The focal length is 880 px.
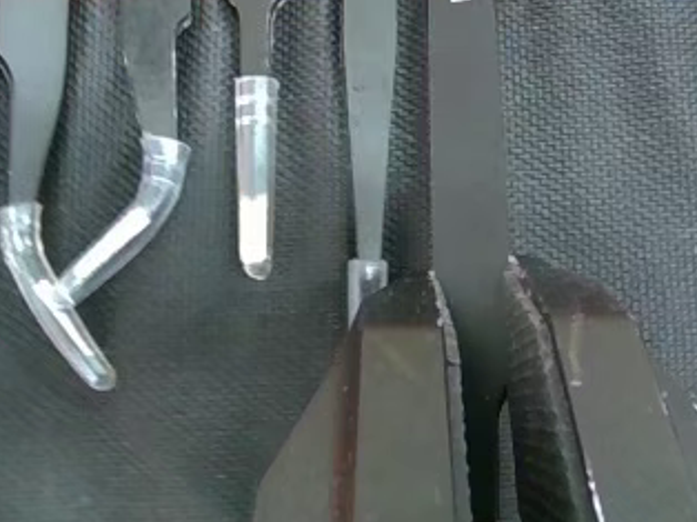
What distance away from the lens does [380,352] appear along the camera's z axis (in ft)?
0.246

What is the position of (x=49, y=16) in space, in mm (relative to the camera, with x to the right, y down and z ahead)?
(-40, -33, 117)

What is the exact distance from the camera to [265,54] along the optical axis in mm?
117

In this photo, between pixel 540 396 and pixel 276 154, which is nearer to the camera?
pixel 540 396

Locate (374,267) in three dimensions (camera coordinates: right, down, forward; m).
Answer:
(0.003, 0.001, 0.112)

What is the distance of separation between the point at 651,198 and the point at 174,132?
0.064 metres

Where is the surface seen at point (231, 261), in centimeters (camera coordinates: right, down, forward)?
(-1.5, 0.0, 11.6)

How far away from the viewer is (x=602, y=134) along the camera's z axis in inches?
4.59

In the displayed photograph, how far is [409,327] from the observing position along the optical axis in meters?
0.079

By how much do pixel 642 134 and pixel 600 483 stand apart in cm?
6.7

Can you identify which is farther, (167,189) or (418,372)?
(167,189)

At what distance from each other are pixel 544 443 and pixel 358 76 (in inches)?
2.42

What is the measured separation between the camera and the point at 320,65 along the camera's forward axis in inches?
4.67

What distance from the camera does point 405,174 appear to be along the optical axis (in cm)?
11.5

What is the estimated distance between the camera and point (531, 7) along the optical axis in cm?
11.9

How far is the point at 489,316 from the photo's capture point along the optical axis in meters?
0.097

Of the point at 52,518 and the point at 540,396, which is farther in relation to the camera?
the point at 52,518

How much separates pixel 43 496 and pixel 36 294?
25 mm

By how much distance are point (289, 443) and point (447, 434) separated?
1.3 centimetres

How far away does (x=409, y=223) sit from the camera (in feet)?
0.373

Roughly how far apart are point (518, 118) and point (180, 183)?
4.6 cm
